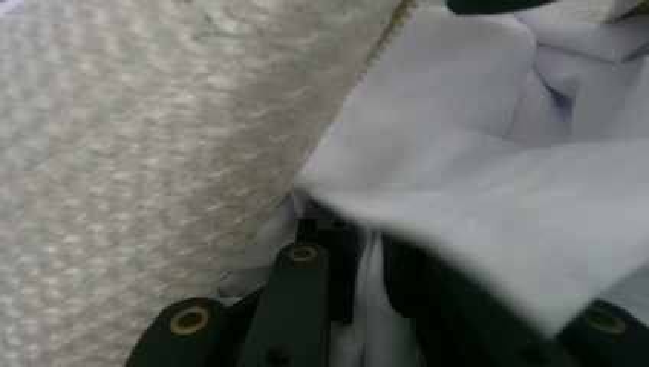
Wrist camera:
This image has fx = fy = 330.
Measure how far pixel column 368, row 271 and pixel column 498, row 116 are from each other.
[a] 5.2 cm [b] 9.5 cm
[b]
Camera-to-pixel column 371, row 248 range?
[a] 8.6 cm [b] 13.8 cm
[a]
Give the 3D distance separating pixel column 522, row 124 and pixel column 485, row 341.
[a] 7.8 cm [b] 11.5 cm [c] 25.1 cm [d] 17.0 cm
[b]
